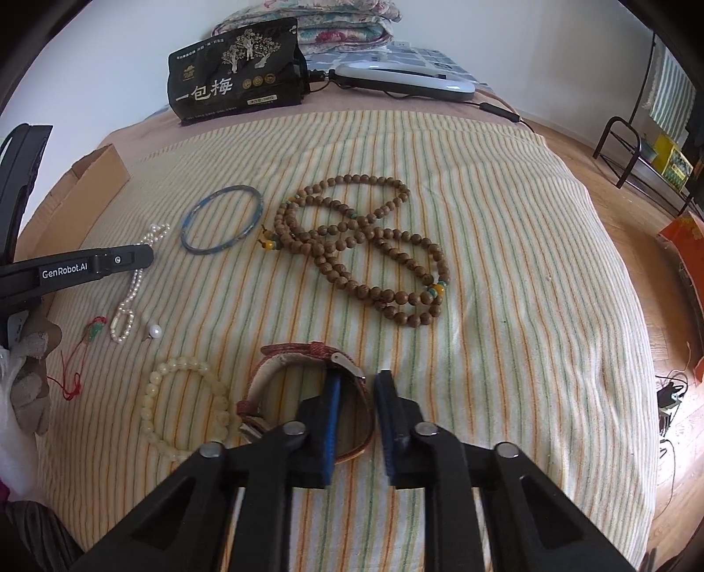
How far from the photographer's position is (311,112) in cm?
26.5

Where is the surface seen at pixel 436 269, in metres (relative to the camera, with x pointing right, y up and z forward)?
(0.048, 0.021, 0.151)

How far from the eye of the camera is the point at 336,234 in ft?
0.545

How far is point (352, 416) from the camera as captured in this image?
11.5 cm

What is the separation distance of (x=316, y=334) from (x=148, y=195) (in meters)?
0.255

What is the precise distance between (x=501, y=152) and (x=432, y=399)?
259 mm

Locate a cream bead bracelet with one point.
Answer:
(185, 404)

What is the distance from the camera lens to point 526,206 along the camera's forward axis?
0.183 metres

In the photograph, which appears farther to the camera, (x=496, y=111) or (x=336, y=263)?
(x=496, y=111)

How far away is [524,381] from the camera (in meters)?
0.118

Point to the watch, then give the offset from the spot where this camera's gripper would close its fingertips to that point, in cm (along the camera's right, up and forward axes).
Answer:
(307, 357), offset (-2.2, 1.3, -1.0)

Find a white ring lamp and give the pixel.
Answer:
(405, 76)

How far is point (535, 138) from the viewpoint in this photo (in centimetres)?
25.4

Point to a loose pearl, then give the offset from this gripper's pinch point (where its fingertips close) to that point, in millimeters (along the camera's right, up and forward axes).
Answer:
(154, 330), offset (-124, 21, 4)

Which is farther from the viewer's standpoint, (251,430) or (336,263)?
(336,263)

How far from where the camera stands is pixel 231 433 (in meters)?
0.112

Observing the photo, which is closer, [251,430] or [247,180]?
[251,430]

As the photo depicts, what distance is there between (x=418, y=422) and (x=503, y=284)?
0.357 feet

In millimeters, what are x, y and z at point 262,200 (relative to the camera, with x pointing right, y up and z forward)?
(-69, 79, 184)

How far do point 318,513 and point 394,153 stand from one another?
0.862ft

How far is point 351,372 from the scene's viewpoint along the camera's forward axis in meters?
0.111
